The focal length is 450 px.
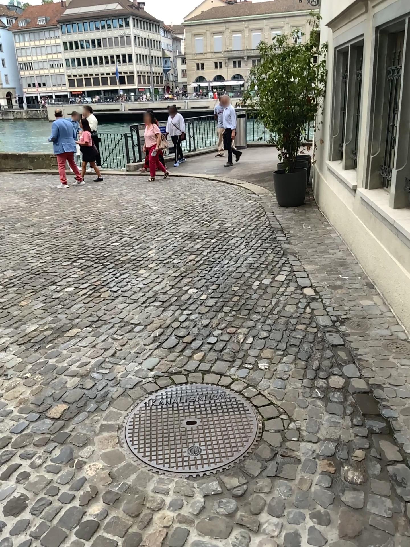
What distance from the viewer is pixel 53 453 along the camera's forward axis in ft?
7.19

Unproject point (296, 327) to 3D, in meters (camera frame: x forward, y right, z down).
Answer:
(3.39, 0.69, 0.44)

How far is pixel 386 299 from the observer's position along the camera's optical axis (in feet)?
12.0

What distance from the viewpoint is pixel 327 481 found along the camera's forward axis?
199cm

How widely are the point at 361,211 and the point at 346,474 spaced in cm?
296

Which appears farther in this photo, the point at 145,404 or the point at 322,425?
the point at 145,404

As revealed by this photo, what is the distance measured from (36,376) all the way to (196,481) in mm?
1351

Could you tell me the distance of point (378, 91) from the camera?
4.19 m

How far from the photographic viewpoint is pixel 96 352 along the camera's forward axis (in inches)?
123

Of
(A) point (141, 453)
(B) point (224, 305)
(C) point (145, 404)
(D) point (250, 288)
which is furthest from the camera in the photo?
(D) point (250, 288)

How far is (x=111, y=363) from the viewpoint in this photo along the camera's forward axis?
9.80 ft

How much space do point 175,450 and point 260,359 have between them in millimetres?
985

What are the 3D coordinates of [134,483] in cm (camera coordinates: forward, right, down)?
(201, -31, 95)

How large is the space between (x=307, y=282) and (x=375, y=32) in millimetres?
2340

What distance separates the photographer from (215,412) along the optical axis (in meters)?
2.47

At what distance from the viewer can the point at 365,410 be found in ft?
7.99

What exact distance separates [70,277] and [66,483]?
2.75 m

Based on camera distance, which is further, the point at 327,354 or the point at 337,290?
the point at 337,290

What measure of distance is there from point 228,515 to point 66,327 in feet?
6.91

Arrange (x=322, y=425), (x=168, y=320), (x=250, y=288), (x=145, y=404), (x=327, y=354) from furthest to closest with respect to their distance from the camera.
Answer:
1. (x=250, y=288)
2. (x=168, y=320)
3. (x=327, y=354)
4. (x=145, y=404)
5. (x=322, y=425)

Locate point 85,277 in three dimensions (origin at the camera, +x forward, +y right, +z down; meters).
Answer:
(4.52, -1.18, 0.10)

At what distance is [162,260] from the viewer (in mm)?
4969
